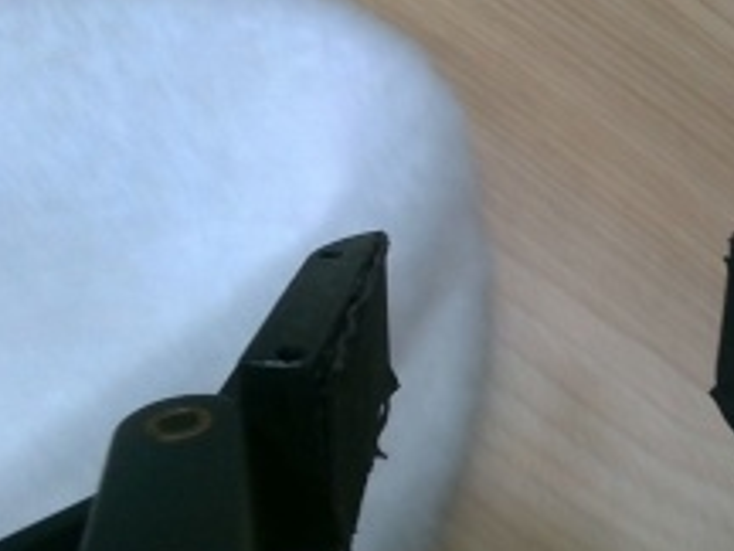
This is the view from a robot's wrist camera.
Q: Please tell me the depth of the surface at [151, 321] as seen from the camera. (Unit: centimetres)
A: ~17.3 cm
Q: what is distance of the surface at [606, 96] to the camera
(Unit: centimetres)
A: ~17.4 cm
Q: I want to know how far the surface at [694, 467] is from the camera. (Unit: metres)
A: ~0.152 m
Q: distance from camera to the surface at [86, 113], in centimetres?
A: ~18.6 cm
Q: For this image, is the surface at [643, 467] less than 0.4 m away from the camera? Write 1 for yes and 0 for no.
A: 1
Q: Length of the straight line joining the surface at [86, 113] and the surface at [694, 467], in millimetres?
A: ~161 mm
